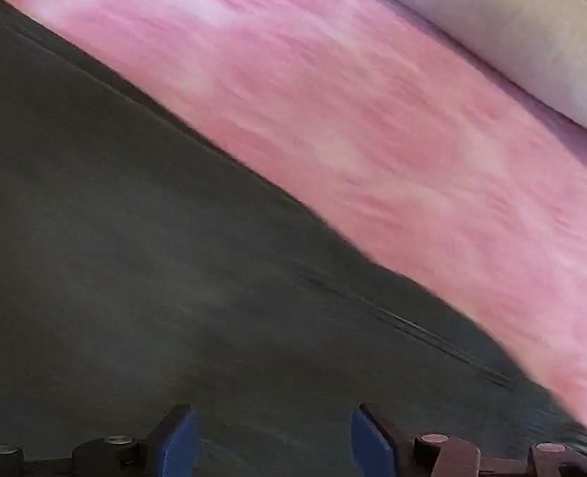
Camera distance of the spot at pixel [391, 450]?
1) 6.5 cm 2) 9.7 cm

2)

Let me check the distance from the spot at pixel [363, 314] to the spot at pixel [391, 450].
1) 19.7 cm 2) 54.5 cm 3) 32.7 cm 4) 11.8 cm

1)

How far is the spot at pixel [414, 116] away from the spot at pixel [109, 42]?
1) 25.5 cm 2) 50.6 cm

1)

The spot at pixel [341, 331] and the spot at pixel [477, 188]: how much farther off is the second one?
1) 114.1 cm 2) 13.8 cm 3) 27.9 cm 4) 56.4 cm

2)

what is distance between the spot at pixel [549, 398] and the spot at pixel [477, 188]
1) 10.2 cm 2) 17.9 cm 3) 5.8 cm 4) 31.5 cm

2)

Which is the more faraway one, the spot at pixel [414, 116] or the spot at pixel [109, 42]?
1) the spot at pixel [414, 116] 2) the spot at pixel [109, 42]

1)

